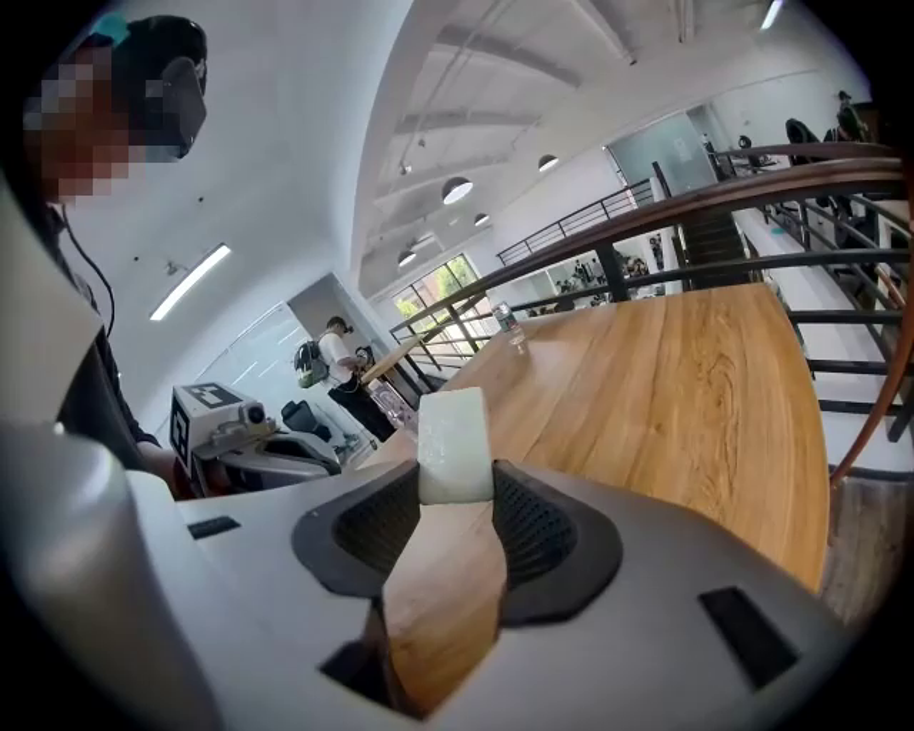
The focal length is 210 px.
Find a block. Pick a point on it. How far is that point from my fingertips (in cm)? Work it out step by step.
Where the fingertips would meet: pixel (443, 458), depth ≈ 10.7 cm
Block: pixel (453, 429), depth ≈ 10.6 cm
Forward = object depth − fingertip depth = 10.6 − 10.7 = -0.1 cm
Right of the fingertips ≈ 0.5 cm
Down from the fingertips ≈ -1.7 cm
Straight-line distance = √(forward² + right² + down²) = √((-0.1)² + 0.5² + (-1.7)²) = 1.8 cm
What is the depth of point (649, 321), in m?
0.427
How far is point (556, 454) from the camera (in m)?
0.342
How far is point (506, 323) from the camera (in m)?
0.750
